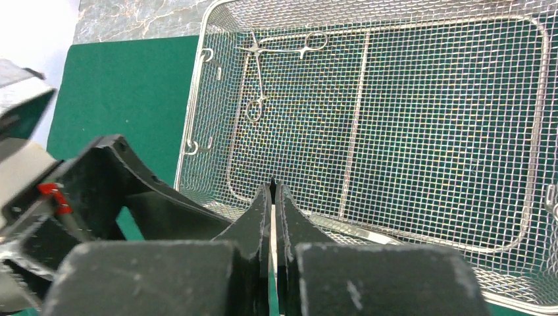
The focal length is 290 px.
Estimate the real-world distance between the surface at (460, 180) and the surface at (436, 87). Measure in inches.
Looks like 3.6 in.
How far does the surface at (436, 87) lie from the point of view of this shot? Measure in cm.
Somewhere near 27.3 cm.
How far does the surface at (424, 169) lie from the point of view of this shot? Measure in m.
Maybe 0.271 m.
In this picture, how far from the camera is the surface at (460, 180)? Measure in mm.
254 mm, roughly.
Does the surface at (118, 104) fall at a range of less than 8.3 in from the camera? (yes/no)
No
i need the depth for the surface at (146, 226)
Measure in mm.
It's about 215 mm away.
